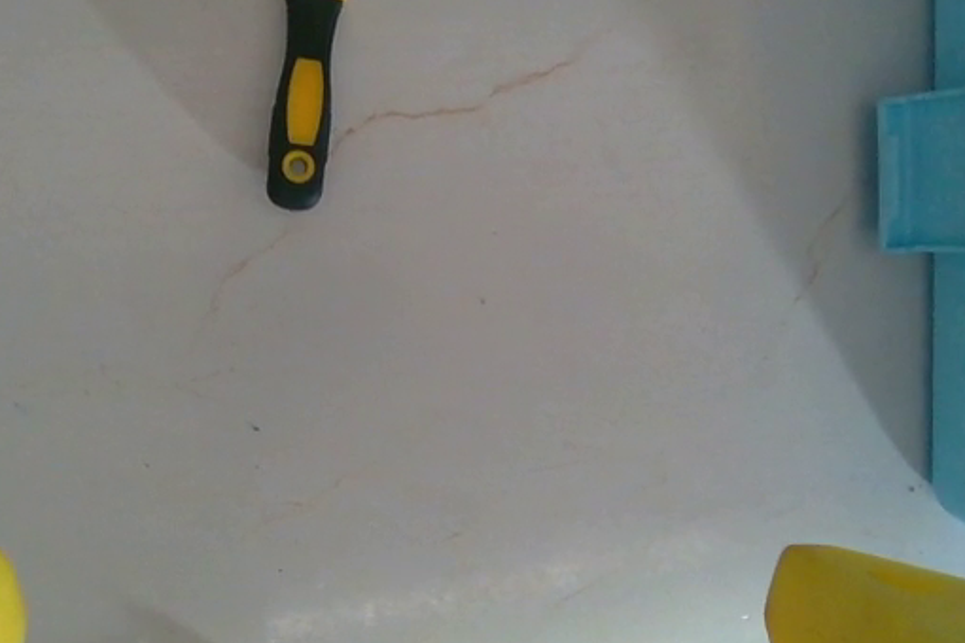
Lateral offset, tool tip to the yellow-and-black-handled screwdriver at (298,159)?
0.025 metres to the left

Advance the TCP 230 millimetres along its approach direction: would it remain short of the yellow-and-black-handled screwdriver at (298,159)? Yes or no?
no

